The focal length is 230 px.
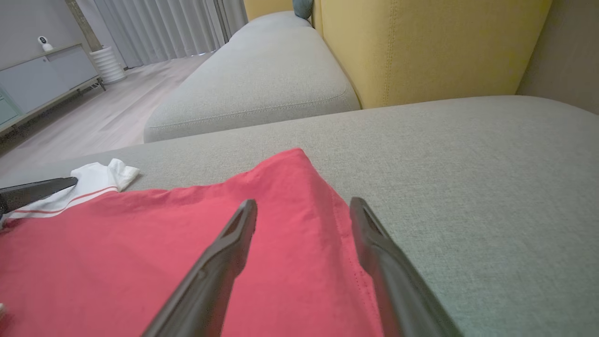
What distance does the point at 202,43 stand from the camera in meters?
3.18

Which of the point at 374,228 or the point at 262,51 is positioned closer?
the point at 374,228

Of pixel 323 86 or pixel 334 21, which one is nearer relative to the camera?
pixel 323 86

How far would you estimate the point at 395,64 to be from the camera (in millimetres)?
436

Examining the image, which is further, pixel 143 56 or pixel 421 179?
pixel 143 56

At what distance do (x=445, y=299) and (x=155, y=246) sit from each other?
227mm

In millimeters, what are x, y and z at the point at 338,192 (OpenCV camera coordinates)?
(36, 4, 218)

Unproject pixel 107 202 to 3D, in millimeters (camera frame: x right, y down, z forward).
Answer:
(-207, 16, 242)

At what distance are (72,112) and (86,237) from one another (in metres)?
2.77

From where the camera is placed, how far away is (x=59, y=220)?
252 millimetres

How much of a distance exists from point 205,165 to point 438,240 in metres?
0.26

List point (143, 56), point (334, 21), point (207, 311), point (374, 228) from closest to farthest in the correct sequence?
point (207, 311) < point (374, 228) < point (334, 21) < point (143, 56)

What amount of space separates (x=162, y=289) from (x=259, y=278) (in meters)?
0.08

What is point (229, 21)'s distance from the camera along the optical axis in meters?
3.05

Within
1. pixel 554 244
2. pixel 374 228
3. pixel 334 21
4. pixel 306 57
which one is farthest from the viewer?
pixel 334 21

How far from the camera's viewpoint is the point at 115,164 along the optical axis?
29.4cm

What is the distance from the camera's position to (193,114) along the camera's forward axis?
1.817 ft

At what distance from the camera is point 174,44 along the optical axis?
3.18m

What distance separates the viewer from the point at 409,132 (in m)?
0.29

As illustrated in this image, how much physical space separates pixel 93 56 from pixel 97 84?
0.33 metres

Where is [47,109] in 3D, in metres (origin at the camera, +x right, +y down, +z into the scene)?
(-2.598, -0.807, 2.235)

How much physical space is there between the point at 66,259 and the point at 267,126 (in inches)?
11.48

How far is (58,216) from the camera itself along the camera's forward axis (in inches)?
10.03
